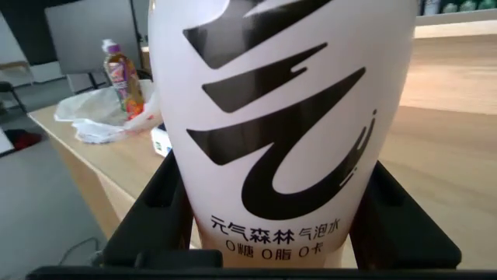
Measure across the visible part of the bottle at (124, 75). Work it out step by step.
True size ≈ 6.8 cm
Endpoints: (112, 81), (135, 71)
Size in pixels = sqrt((135 - 112)^2 + (81 - 71)^2) = 25 px
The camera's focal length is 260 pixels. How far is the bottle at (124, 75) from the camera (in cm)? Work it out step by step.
Distance = focal length * true size / size in pixels = 260 * 6.8 / 25 = 70.7 cm
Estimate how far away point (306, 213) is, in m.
0.072
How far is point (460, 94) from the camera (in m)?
0.464
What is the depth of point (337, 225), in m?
0.080
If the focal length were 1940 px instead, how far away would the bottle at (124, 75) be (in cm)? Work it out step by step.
Distance = focal length * true size / size in pixels = 1940 * 6.8 / 25 = 527.7 cm
